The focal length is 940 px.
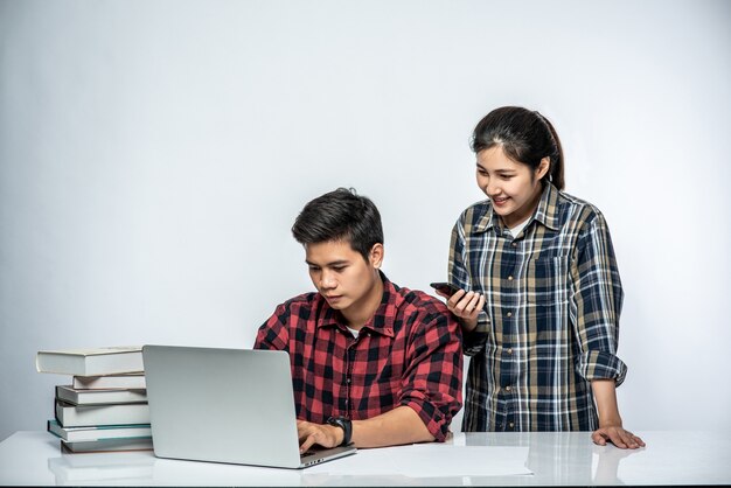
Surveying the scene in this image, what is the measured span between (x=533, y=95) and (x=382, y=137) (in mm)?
606

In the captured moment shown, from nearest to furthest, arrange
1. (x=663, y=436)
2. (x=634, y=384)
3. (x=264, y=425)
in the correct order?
(x=264, y=425), (x=663, y=436), (x=634, y=384)

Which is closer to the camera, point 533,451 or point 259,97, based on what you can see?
point 533,451

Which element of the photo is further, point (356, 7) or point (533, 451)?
point (356, 7)

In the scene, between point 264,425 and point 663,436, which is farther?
point 663,436

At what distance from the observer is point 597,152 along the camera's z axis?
3635 millimetres

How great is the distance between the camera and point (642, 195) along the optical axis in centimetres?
364

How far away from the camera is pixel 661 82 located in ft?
12.0

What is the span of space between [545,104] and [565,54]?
0.70 feet

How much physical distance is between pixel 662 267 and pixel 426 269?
3.02 ft

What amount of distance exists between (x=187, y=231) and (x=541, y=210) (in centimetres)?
173

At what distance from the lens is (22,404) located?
3.71 meters

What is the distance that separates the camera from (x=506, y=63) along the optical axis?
365cm

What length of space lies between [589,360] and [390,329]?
47cm

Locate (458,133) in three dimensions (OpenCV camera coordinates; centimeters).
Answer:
(36, -43, 364)

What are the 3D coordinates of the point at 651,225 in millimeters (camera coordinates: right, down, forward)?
(1106, -70, 3633)

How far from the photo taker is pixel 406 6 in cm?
368

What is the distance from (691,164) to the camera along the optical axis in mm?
3645

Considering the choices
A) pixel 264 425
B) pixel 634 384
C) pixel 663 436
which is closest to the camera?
pixel 264 425

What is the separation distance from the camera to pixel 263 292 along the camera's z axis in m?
3.63

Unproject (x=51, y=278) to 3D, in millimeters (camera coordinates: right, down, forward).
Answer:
(-1222, 134, 3654)

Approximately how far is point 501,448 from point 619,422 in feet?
1.11

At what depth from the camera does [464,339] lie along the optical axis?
2.33 m
